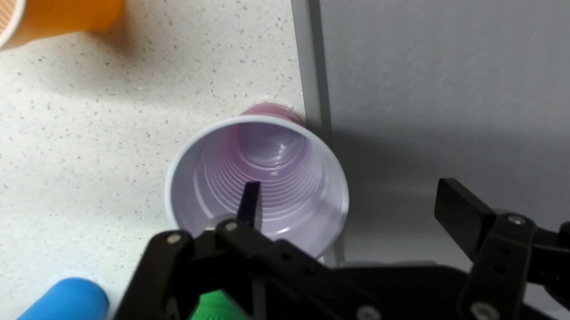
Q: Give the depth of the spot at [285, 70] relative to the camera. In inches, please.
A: 10.0 inches or so.
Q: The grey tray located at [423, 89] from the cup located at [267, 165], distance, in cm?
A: Roughly 13.7 centimetres in a straight line.
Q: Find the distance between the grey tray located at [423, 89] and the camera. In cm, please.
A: That's 25.8 centimetres.
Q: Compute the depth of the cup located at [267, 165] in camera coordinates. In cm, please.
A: I'd say 25.6 centimetres.
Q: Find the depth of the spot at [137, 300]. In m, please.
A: 0.080 metres or so.
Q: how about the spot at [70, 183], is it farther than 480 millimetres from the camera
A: no
